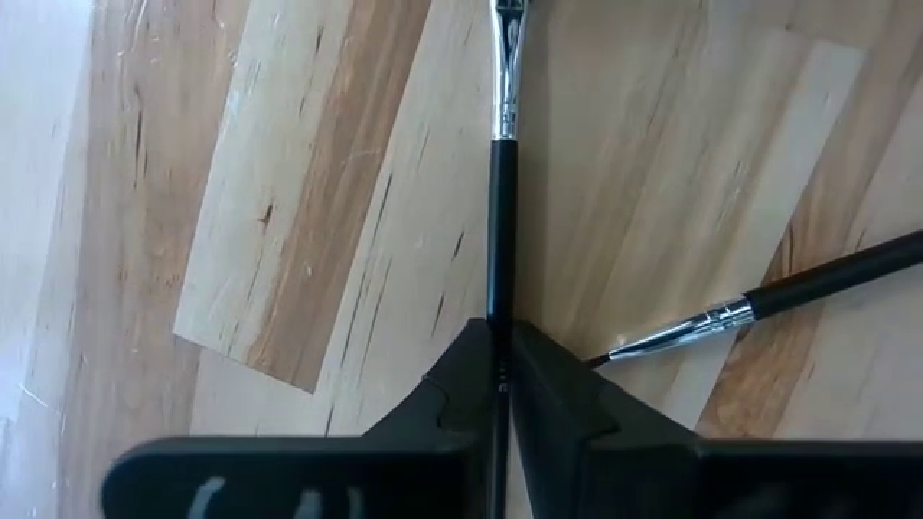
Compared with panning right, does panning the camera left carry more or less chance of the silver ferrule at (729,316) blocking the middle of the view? less
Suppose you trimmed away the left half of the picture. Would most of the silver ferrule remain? yes
